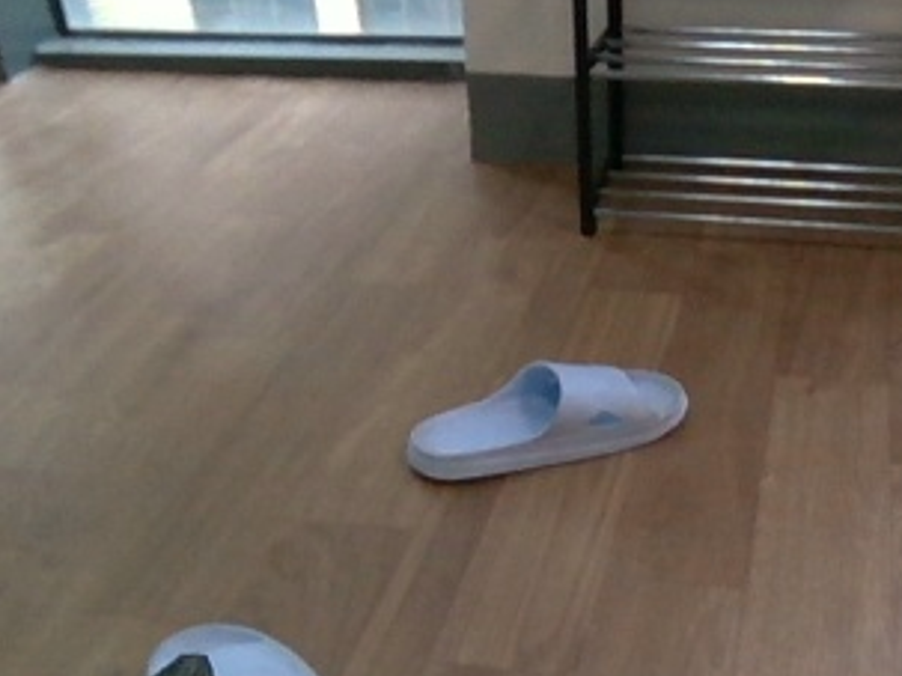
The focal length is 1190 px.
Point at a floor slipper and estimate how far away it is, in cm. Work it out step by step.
Pixel: (558, 415)
Opposite edges: (410, 439), (683, 388)
Size in the image = sqrt((683 - 410)**2 + (439 - 388)**2) = 278 px
Actual size ~ 24.1 cm
Distance = focal length * actual size / size in the image = 1190 * 24.1 / 278 = 103.2 cm
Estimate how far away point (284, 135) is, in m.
1.728
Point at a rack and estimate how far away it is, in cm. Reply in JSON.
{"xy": [775, 195], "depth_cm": 148.0}
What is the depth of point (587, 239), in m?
1.398
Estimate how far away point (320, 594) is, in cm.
88.5
